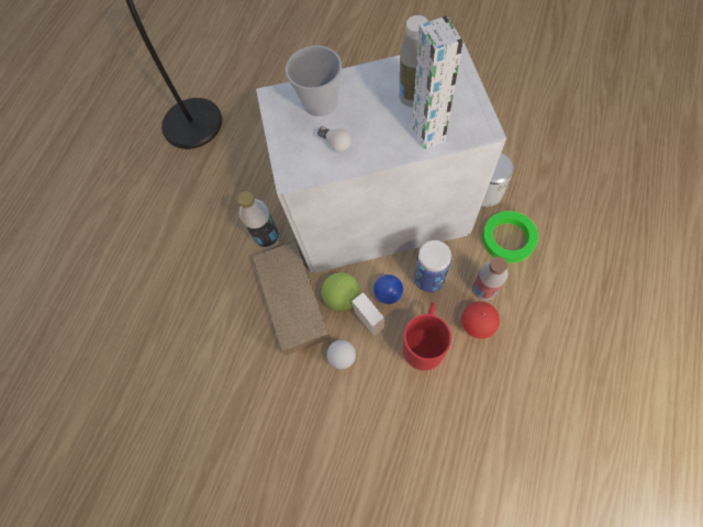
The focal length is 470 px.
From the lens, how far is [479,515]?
82.7cm

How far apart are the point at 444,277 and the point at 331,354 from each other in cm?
26.6

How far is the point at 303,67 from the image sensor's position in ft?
2.423

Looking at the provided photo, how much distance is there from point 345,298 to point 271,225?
0.223 m

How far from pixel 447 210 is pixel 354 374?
371 millimetres

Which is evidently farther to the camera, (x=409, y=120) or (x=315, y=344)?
(x=315, y=344)

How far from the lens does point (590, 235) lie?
1007 mm

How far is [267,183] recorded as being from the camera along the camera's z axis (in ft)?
3.662

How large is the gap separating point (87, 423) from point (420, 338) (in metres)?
0.687

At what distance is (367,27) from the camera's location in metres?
1.278

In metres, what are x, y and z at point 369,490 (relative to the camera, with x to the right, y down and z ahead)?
(0.033, 0.413, 0.855)

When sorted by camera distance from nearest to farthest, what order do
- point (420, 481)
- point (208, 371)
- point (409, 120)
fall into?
point (409, 120) → point (420, 481) → point (208, 371)

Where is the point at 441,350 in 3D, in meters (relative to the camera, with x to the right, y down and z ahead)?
(0.178, 0.174, 0.936)

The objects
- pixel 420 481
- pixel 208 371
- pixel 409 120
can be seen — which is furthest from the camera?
pixel 208 371

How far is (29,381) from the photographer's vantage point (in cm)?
97.9

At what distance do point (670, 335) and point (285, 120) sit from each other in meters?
0.837

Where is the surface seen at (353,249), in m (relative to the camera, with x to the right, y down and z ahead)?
(0.003, -0.028, 0.956)

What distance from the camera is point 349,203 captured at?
782mm

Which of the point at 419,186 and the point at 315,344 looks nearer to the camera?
the point at 419,186

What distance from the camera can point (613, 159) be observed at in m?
1.072

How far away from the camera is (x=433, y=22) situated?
0.560 m

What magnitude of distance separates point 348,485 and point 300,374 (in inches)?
8.81
